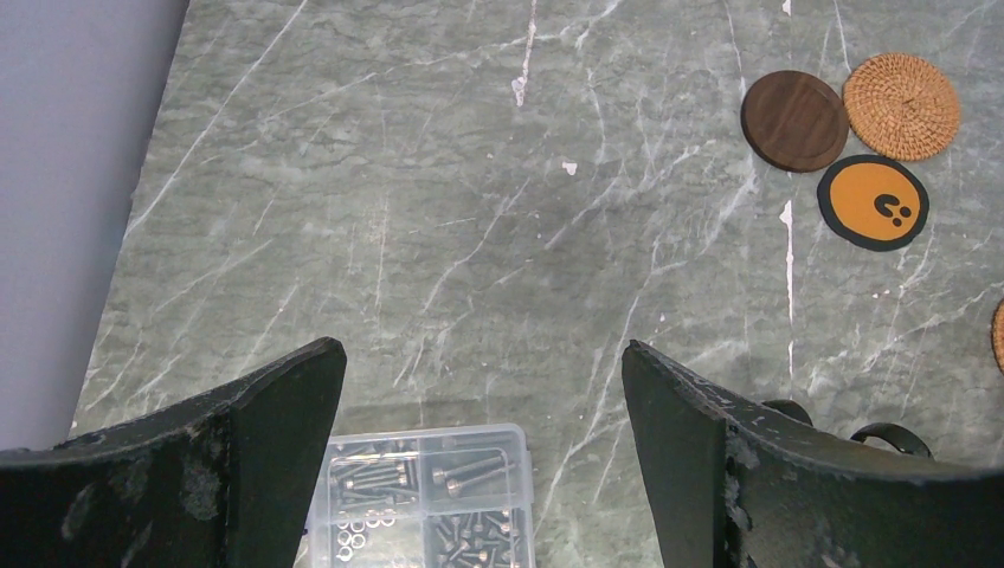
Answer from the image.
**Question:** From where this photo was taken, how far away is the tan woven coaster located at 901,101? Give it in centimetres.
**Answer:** About 42.8 cm from the camera.

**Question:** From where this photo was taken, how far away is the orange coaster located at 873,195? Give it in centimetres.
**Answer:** About 41.1 cm from the camera.

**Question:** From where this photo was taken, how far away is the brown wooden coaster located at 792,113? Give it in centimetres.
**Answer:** About 41.8 cm from the camera.

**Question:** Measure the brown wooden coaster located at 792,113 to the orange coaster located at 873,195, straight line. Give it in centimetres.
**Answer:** Just about 9.3 cm.

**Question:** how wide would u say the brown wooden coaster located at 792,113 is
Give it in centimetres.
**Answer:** That'd be about 9.0 cm.

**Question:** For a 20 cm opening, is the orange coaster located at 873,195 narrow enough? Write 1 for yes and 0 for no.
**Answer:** 1

